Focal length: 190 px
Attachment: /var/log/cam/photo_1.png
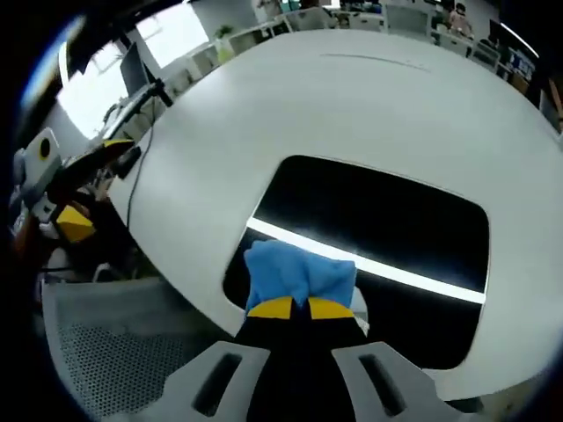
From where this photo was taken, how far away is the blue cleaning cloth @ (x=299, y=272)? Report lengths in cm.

around 11.5 centimetres

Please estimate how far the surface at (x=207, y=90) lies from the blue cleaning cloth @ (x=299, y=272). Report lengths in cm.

around 55.2 centimetres

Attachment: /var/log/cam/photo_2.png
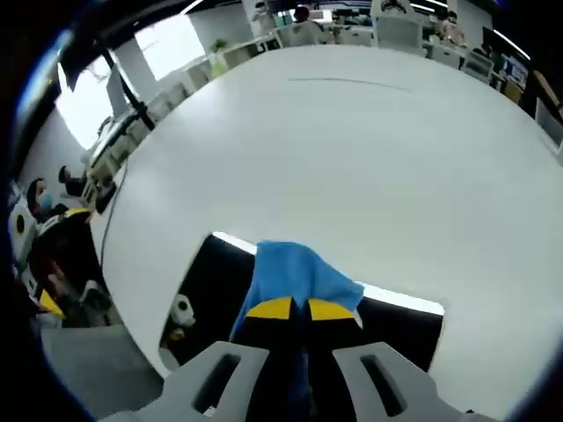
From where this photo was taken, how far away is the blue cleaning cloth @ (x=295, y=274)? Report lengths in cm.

around 11.4 centimetres

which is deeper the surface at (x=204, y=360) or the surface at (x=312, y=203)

the surface at (x=312, y=203)

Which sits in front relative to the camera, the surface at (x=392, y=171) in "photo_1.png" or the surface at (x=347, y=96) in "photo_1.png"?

the surface at (x=392, y=171) in "photo_1.png"

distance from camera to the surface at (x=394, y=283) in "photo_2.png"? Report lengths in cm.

around 12.2 centimetres

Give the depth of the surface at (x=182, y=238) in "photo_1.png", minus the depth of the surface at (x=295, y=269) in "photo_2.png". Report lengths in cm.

7.3 centimetres

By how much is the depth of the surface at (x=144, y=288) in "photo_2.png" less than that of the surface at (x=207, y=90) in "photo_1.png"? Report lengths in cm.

24.4 centimetres

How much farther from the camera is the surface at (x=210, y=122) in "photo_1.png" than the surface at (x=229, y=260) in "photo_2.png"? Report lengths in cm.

13.3 centimetres

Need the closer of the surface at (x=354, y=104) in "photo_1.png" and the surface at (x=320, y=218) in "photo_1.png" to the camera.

the surface at (x=320, y=218) in "photo_1.png"

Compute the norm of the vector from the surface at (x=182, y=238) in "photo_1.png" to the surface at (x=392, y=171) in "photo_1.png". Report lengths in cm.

around 24.0 centimetres

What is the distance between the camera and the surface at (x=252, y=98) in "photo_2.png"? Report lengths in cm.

around 34.4 centimetres

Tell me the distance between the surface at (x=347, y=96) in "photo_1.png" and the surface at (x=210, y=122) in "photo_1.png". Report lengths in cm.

around 24.2 centimetres

